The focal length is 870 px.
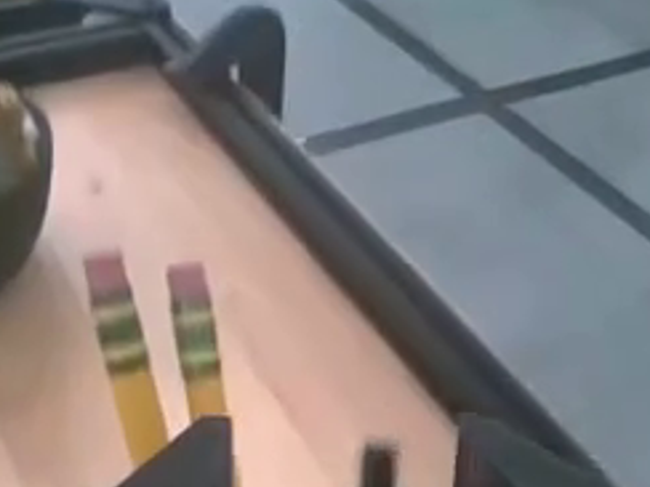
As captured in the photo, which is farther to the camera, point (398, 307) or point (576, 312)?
point (576, 312)

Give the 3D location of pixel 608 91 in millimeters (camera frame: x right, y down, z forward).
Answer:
(689, -365, 2231)

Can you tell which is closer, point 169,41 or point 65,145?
point 65,145

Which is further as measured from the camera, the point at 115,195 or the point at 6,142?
the point at 115,195

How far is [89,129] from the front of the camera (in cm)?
42.6

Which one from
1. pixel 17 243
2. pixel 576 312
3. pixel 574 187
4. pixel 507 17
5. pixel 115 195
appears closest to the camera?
pixel 17 243

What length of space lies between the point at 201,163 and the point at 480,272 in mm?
1290

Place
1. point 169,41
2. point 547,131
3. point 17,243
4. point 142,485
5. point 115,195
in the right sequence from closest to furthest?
1. point 142,485
2. point 17,243
3. point 115,195
4. point 169,41
5. point 547,131

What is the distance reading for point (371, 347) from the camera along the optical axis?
1.087ft

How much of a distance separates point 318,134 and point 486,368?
65.76 inches

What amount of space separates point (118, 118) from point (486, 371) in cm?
23.0

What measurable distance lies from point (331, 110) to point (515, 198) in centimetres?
46.9

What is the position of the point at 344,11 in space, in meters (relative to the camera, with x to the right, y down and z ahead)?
(0.048, -0.613, 2.418)

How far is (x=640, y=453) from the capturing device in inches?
53.40

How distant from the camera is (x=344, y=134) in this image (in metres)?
1.97

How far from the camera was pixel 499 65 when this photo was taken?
7.443ft

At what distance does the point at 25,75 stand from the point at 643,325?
4.487 ft

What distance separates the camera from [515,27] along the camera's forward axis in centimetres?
243.5

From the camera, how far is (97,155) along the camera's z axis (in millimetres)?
411

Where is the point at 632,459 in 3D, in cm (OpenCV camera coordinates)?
(47.4, 33.5, 135.0)

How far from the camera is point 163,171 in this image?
407mm

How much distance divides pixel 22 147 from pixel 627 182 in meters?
1.80

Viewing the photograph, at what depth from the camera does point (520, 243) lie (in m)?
1.73
